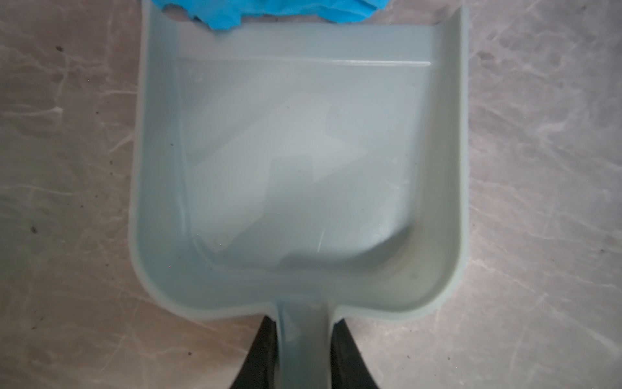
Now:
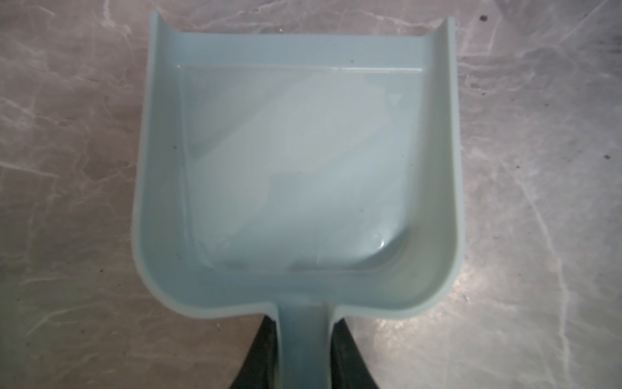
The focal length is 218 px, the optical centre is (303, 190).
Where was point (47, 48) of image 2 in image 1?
out of view
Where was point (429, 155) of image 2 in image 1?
moved
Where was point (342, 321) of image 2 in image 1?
on the gripper
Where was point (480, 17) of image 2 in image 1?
out of view
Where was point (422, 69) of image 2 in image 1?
moved
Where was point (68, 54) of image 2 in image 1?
out of view
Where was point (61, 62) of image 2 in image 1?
out of view
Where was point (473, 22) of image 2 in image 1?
out of view
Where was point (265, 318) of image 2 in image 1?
on the gripper
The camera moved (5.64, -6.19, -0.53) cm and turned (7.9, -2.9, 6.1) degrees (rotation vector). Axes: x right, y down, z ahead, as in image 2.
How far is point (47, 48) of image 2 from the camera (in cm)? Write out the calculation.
Same point in image 1: out of view, so can't triangulate
Estimated depth ≈ 12.2 cm
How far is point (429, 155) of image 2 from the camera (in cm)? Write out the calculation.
Same point in image 1: it moved, so can't triangulate
Estimated depth ≈ 10.1 cm
